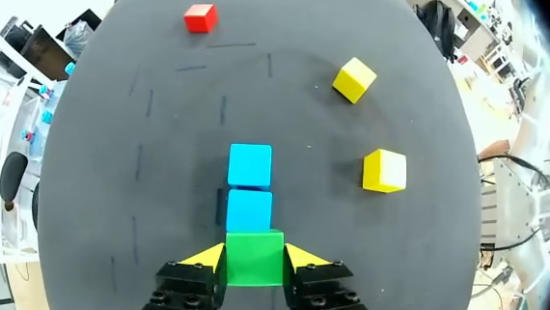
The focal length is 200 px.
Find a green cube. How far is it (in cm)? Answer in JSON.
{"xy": [255, 254], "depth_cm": 10.1}
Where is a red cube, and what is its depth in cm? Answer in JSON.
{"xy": [201, 17], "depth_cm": 18.8}
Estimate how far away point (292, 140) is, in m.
0.179
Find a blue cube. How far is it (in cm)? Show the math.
Location: (248, 215)
Opposite edges: (227, 211), (271, 211)
Span in the image = 271 − 227 = 44 px
Physical span ≈ 3.1 cm
Depth = focal length × physical span ÷ span in the image = 200 × 3.1 ÷ 44 = 14.1 cm
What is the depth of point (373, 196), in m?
0.166
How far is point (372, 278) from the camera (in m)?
0.149
